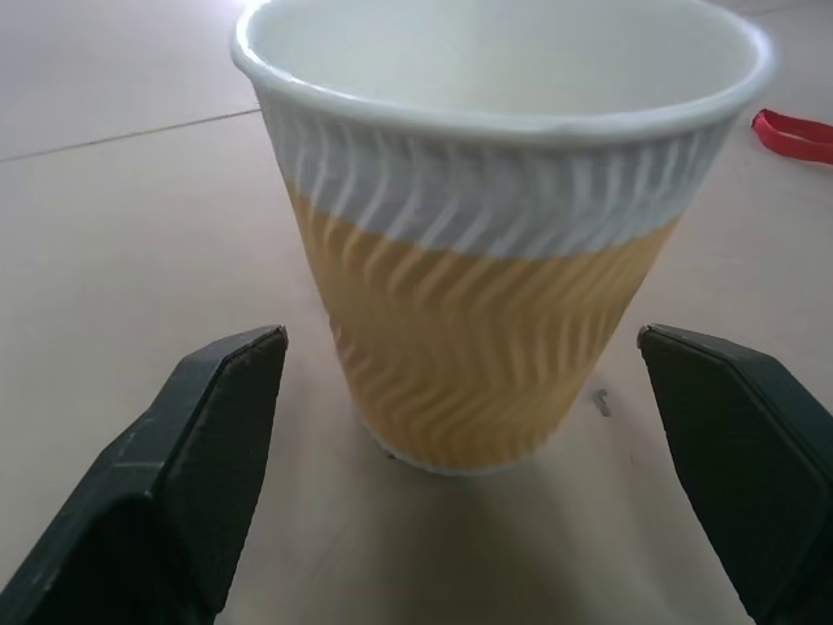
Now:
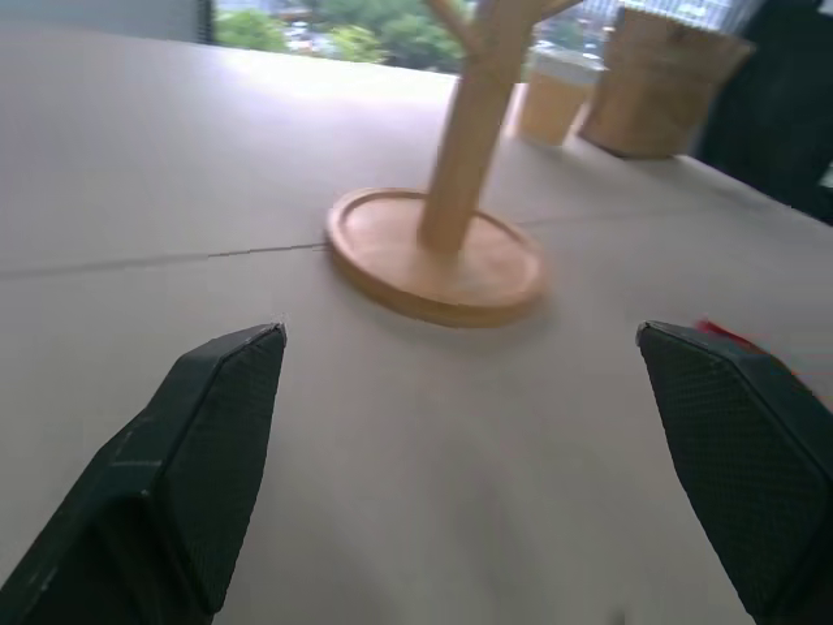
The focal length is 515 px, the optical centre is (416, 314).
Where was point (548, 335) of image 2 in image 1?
hidden
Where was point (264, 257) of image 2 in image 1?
[228, 119]
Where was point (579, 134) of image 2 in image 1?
out of view
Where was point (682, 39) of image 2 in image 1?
out of view
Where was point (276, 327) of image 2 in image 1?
on the gripper
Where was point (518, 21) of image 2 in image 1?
out of view
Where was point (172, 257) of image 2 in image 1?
[133, 131]
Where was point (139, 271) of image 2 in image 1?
[99, 146]
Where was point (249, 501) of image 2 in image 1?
on the gripper
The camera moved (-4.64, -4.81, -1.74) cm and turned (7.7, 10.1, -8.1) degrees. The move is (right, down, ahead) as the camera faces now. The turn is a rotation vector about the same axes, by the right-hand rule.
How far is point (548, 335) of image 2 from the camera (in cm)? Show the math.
In image 1: hidden, so can't triangulate
Depth by eye ≈ 26.8 cm
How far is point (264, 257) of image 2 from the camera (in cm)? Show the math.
In image 1: (228, 119)
Lens distortion: small
Without the rotation = (228, 119) rotated by (-7.7, -10.1, 8.1) degrees = (155, 151)
Disparity in x = 155 − 264 = -109 px
Pixels from centre = 155 − 416 = -261 px
Depth = (focal length × move right − pixels from centre × move ahead) / disparity = (515 × (-4.64) − (-261) × (-1.74)) / (-109) = (-2389.6 − 454.14) / (-109) = -2843.74 / (-109) = 26.1 cm
